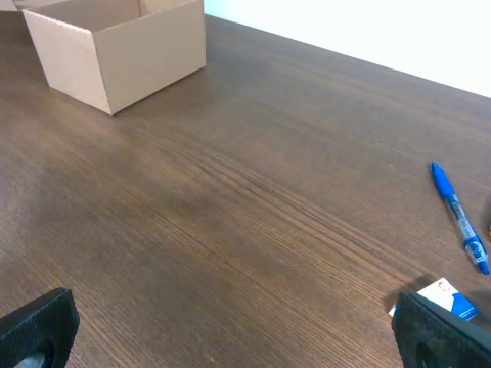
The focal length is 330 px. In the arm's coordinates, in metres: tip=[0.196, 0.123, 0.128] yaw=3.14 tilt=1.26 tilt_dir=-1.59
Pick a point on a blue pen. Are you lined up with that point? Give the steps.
Blue pen: at (475, 248)
Going straight down, the gripper lands: below the picture
Gap right in the picture ≈ 0.210 m
Gap up in the picture ≈ 0.125 m
Picture right, in the arm's axes = (cos(yaw), sin(yaw)) = (cos(3.14), sin(3.14)) = (-1.000, 0.002)
Picture up, in the arm's axes = (-sin(yaw), cos(yaw)) = (-0.002, -1.000)
Move = gap right × picture right + gap up × picture up = 0.210 × (-1.000, 0.002) + 0.125 × (-0.002, -1.000) = (-0.210, -0.125) m
Goal = tip + move = (0.196, 0.123) + (-0.210, -0.125) = (-0.014, -0.002) m
Length of the move = √((-0.210)² + (-0.125)²) = 0.244 m
Lined up (within 0.02 m)? 0.244 ≥ 0.02, so no
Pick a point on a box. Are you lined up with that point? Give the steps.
Box: at (120, 46)
Going straight down, the gripper lands: below the picture
Gap right in the picture ≈ -0.137 m
Gap up in the picture ≈ 0.346 m
Picture right, in the arm's axes = (cos(yaw), sin(yaw)) = (cos(3.14), sin(3.14)) = (-1.000, 0.002)
Picture up, in the arm's axes = (-sin(yaw), cos(yaw)) = (-0.002, -1.000)
Move = gap right × picture right + gap up × picture up = -0.137 × (-1.000, 0.002) + 0.346 × (-0.002, -1.000) = (0.136, -0.346) m
Goal = tip + move = (0.196, 0.123) + (0.136, -0.346) = (0.332, -0.223) m
Length of the move = √(0.136² + (-0.346)²) = 0.372 m
Lined up (within 0.02 m)? 0.372 ≥ 0.02, so no
